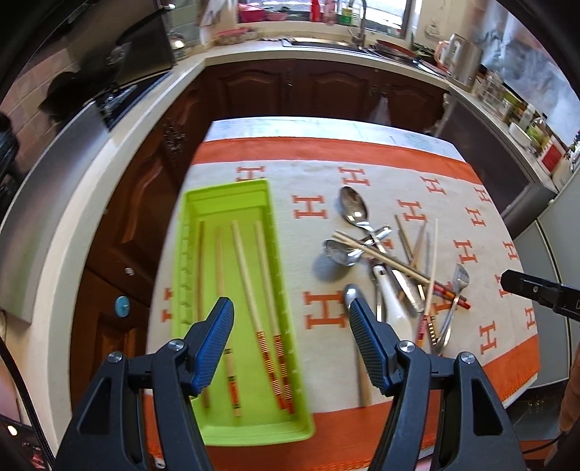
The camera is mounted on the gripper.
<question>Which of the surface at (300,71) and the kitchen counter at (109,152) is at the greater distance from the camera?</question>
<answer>The surface at (300,71).</answer>
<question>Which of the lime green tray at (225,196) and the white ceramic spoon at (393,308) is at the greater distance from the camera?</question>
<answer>The lime green tray.</answer>
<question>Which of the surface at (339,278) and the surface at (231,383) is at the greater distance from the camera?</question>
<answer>The surface at (339,278).</answer>
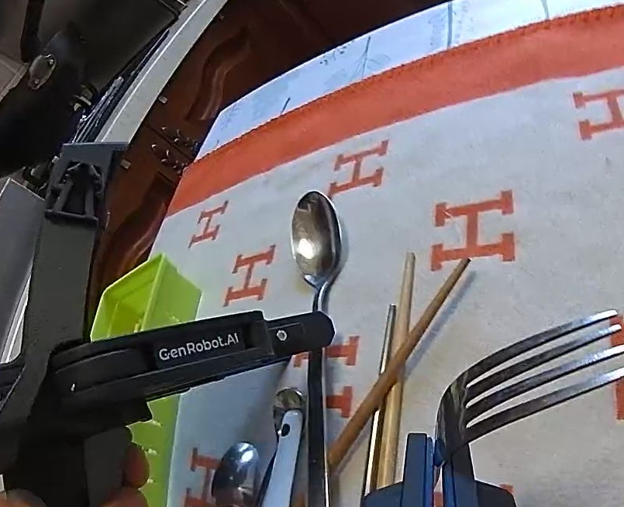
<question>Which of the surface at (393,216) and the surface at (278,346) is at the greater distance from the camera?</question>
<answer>The surface at (393,216).</answer>
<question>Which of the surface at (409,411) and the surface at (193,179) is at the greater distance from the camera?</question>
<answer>The surface at (193,179).</answer>
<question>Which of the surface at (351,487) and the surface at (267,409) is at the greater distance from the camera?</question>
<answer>The surface at (267,409).</answer>
